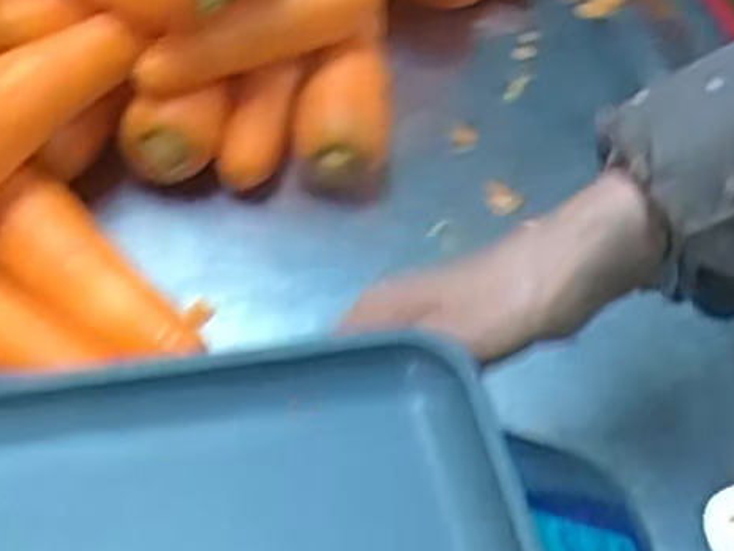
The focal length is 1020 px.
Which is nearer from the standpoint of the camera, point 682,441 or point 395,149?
point 682,441

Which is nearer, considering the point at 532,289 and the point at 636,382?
the point at 532,289

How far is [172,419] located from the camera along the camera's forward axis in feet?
1.132

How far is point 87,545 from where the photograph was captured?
0.321 metres

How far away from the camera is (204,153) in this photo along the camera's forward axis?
554 millimetres

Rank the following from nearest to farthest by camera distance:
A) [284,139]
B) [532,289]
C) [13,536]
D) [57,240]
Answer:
[13,536], [532,289], [57,240], [284,139]

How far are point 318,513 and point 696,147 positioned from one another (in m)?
0.185

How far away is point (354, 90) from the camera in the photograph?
0.568 meters

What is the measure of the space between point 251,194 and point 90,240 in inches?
4.22

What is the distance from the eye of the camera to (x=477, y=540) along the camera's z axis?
13.26 inches

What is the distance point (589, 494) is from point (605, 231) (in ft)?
0.375

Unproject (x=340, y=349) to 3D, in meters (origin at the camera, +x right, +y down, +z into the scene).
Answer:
(-0.010, 0.025, 0.364)

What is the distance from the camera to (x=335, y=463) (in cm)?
34.6

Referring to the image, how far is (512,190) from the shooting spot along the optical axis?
598 mm

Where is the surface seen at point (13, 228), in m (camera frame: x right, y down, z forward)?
(-0.177, -0.023, 0.494)

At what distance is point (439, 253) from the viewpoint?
57.7cm

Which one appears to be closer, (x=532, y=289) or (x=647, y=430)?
(x=532, y=289)

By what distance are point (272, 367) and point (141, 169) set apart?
0.785ft

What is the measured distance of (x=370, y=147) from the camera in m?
0.563

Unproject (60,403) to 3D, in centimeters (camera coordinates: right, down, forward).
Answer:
(-10.4, 4.3, 34.1)

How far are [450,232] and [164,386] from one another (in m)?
0.264

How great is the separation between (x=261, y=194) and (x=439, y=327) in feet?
0.722

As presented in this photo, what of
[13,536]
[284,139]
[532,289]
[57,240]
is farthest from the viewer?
[284,139]
